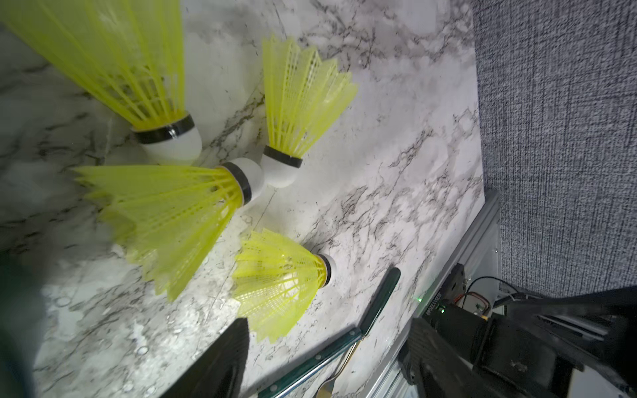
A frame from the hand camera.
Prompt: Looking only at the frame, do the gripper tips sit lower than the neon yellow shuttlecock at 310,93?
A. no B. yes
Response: B

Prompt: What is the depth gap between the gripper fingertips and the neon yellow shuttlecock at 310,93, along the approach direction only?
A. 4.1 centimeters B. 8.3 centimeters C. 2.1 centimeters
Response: B

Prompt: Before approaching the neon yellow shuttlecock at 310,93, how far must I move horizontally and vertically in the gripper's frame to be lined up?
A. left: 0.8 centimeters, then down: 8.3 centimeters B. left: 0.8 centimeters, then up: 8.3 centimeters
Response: B

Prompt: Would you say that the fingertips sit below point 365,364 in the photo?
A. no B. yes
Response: A

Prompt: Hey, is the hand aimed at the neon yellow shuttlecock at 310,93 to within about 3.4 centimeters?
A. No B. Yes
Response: A

